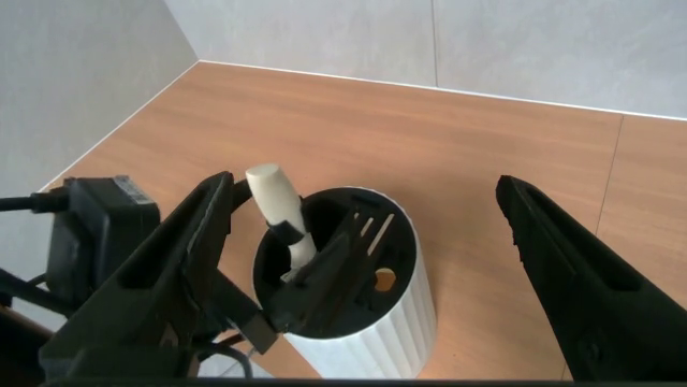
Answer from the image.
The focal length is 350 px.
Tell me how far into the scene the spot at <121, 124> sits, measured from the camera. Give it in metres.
0.999

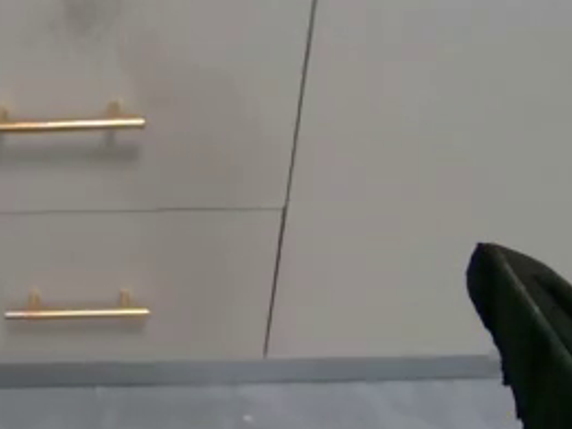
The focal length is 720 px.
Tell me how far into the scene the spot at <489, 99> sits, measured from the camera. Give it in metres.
0.721

